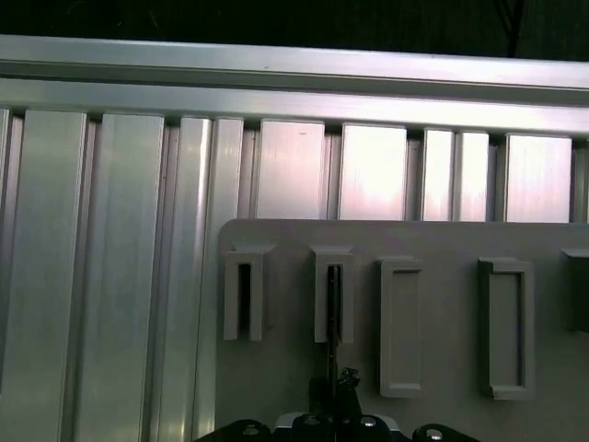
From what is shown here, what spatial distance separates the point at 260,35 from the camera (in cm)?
97.6

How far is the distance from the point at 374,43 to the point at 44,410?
1048mm

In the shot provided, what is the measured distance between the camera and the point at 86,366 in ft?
0.57

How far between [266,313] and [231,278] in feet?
0.07

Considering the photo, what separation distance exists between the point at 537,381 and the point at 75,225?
0.752 feet

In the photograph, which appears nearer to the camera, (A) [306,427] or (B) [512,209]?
(A) [306,427]

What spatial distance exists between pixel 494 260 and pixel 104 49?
208 millimetres

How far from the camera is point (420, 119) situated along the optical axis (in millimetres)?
175

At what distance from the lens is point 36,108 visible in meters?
0.17

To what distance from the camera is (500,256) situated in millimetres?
168

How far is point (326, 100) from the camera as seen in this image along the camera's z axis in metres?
0.17

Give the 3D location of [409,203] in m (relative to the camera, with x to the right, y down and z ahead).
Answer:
(0.056, -0.011, 0.177)

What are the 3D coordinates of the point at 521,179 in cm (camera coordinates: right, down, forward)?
(11.0, -2.3, 17.5)

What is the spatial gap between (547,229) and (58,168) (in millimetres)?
234

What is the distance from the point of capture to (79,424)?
173 millimetres

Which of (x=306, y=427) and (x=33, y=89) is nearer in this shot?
(x=306, y=427)

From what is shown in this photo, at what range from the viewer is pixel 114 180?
174mm

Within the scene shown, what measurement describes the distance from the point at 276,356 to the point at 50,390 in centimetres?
11.1

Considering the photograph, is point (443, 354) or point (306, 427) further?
point (443, 354)

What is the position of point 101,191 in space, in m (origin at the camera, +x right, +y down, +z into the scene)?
(-0.092, -0.017, 0.174)

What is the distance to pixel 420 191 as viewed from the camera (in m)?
0.17
